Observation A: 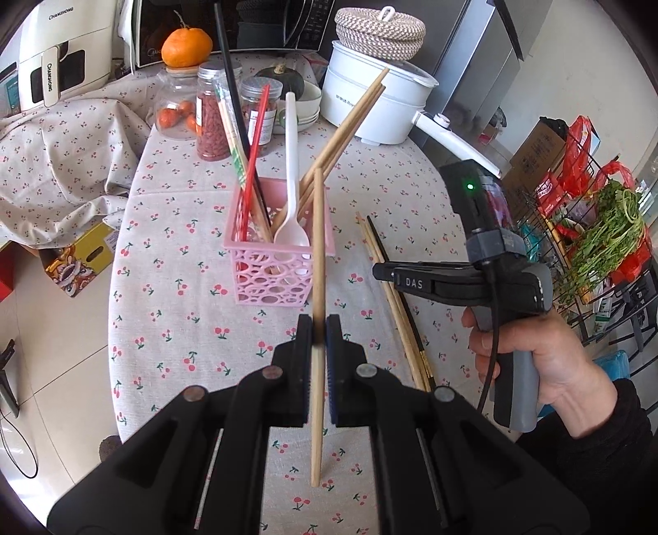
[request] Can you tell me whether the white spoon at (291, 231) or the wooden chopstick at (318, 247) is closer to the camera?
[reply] wooden chopstick
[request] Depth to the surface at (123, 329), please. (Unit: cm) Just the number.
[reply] 18.8
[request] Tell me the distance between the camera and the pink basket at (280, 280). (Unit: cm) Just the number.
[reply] 20.7
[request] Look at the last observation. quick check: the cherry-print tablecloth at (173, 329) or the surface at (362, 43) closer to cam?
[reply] cherry-print tablecloth at (173, 329)
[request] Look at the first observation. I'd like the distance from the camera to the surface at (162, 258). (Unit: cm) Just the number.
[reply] 24.2
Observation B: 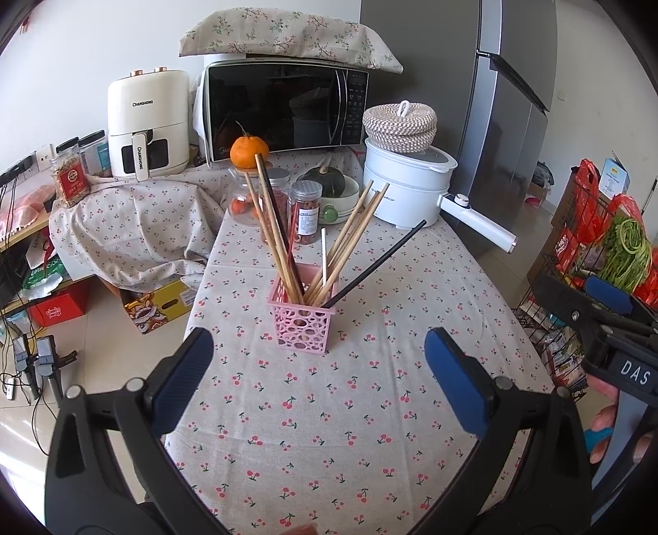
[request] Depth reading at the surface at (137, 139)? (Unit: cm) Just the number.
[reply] 41.2
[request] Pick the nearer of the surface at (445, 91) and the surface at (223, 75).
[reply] surface at (223, 75)
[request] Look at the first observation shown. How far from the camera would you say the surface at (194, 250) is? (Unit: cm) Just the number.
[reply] 25.8
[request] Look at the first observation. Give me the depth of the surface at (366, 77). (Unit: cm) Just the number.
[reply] 35.9
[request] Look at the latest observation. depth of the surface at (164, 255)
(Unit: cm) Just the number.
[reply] 61.0
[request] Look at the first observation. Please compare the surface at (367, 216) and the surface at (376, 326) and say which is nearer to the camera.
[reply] surface at (376, 326)
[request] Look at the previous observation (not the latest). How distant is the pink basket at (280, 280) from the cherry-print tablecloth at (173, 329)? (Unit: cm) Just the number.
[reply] 11.7
